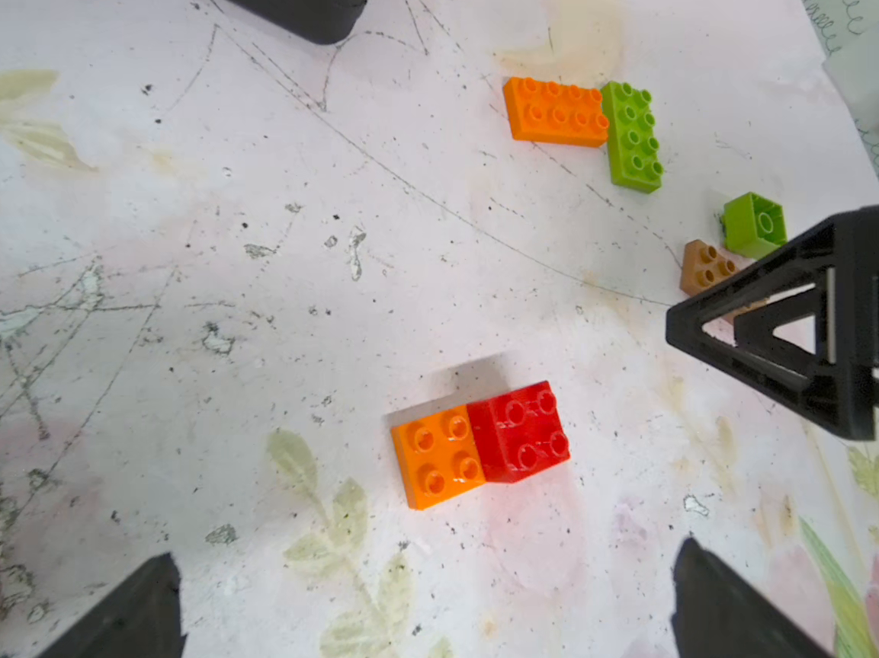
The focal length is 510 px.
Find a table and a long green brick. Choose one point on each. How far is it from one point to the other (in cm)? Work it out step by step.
Table: pixel (106, 247), depth ≈ 18.6 cm
Long green brick: pixel (633, 137), depth ≈ 31.3 cm
Difference across the image ≈ 25.2 cm
Depth difference = 31.3 - 18.6 = 12.7 cm
Straight-line distance = √(difference across the image² + depth difference²) = √(25.2² + 12.7²) = 28.2 cm
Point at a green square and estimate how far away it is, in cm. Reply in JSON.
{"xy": [755, 224], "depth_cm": 32.3}
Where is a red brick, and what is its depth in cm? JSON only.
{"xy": [516, 431], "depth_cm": 20.6}
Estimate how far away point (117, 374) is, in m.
0.177
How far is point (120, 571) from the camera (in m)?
0.164
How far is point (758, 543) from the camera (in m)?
0.285
